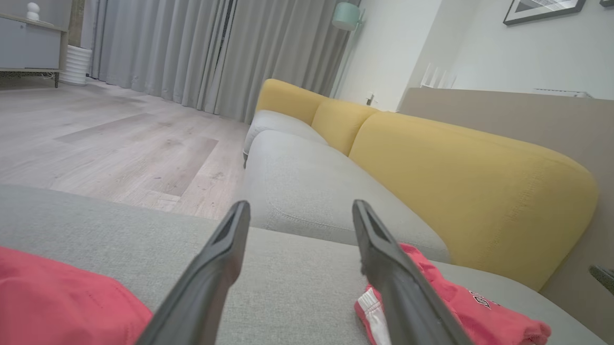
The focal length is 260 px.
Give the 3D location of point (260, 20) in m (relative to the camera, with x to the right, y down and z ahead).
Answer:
(-0.578, -1.878, 3.244)

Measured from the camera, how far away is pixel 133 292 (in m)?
0.207

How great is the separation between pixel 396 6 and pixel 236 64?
1958 millimetres

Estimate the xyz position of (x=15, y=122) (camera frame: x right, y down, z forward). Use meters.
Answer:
(-1.539, -0.272, 1.250)

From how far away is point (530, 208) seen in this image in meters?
0.641

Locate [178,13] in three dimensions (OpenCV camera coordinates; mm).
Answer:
(-1517, -1875, 3045)

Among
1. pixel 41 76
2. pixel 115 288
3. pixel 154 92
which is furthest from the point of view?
pixel 154 92

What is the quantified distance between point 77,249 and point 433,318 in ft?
1.025

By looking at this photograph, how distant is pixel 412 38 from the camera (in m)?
1.948

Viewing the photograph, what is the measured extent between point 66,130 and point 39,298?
5.715 ft

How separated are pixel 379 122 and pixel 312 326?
1.369 metres

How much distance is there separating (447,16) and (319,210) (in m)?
1.840

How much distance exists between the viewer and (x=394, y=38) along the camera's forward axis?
2227mm

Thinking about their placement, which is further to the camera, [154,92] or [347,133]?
[154,92]

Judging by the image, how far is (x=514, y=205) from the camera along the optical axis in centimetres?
65.5

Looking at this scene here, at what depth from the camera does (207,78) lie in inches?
130.38

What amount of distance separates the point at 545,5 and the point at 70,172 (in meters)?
2.354

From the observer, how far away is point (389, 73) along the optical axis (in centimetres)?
214.6

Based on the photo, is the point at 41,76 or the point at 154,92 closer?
the point at 41,76

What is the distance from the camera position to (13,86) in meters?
1.766

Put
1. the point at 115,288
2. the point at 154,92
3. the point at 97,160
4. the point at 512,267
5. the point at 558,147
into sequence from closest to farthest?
the point at 115,288
the point at 512,267
the point at 558,147
the point at 97,160
the point at 154,92

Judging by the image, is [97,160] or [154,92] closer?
[97,160]

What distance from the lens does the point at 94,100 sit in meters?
2.139
